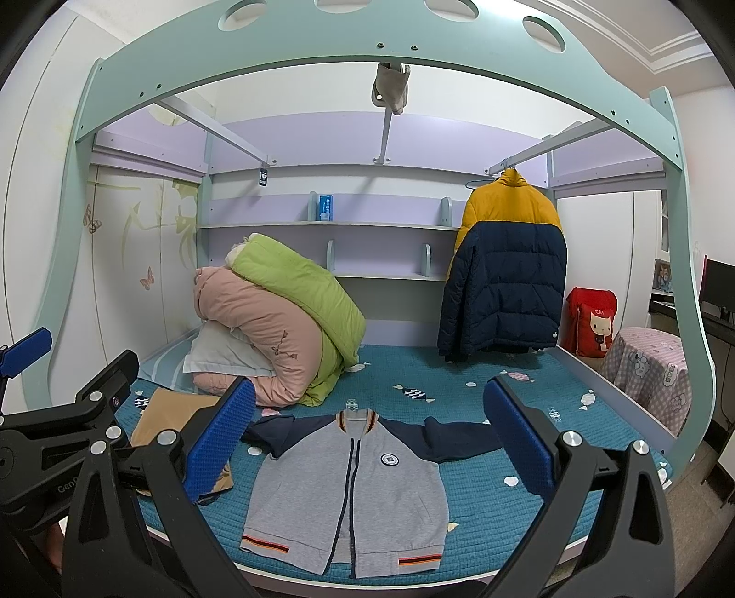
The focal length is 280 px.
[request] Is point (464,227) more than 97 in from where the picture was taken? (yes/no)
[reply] No.
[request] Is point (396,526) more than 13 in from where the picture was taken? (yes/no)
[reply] Yes.
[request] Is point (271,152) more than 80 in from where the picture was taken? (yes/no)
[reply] No.
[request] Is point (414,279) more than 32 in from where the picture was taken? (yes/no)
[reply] Yes.
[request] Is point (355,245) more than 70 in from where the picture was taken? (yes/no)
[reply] No.
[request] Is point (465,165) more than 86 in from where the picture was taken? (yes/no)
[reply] No.
